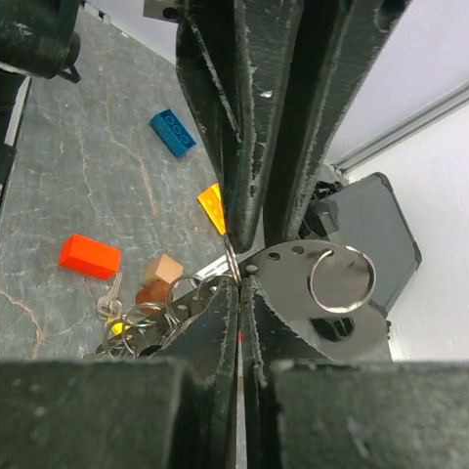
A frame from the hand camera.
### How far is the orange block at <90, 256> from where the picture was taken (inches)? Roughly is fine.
around 16in

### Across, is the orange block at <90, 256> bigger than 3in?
nope

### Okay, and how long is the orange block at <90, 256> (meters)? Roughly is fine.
around 0.06m

